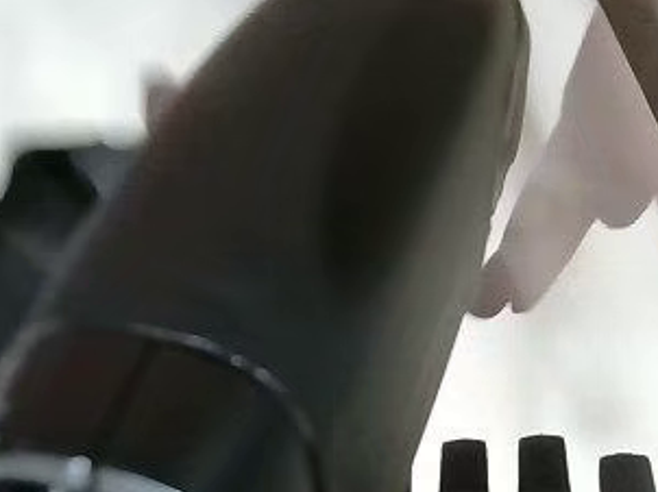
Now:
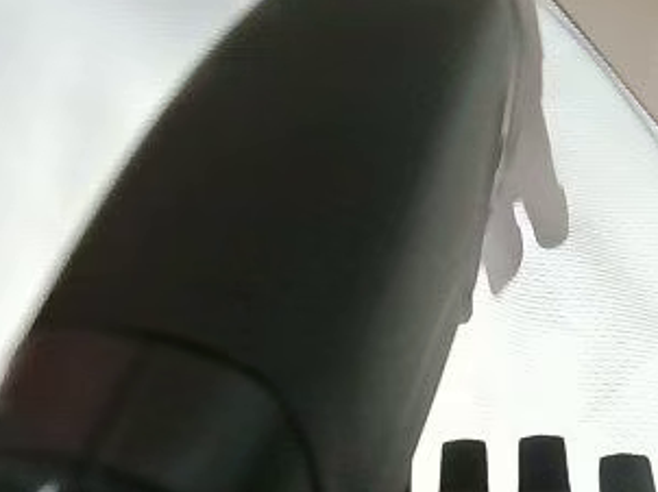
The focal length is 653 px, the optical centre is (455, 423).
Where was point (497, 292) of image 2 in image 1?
out of view
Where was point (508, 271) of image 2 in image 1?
out of view
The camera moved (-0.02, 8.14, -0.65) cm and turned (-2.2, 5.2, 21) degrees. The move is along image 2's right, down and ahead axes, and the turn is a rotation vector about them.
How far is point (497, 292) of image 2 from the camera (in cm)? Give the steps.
Match in image 1: out of view, so can't triangulate
Depth ≈ 31.9 cm
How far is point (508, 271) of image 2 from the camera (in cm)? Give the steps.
Match in image 1: out of view, so can't triangulate
Depth ≈ 31.9 cm
